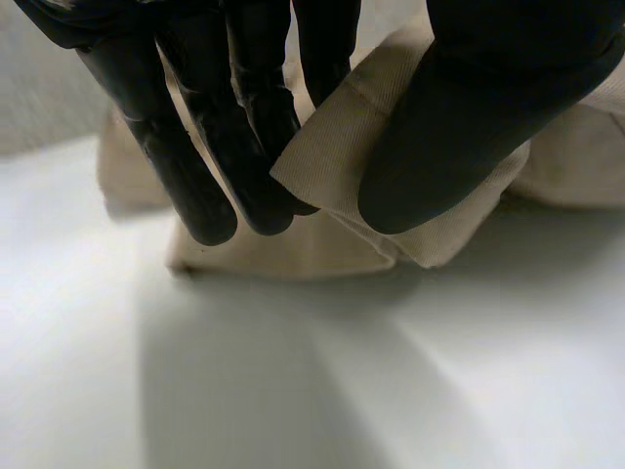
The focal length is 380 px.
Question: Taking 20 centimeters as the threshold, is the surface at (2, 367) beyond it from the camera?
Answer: Yes

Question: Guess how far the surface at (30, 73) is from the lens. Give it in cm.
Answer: 54.5 centimeters

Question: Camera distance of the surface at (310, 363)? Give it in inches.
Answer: 10.2 inches

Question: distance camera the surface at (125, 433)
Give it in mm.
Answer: 231 millimeters

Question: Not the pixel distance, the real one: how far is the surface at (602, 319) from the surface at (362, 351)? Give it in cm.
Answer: 17.5 centimeters

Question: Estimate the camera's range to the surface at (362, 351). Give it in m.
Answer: 0.265 meters

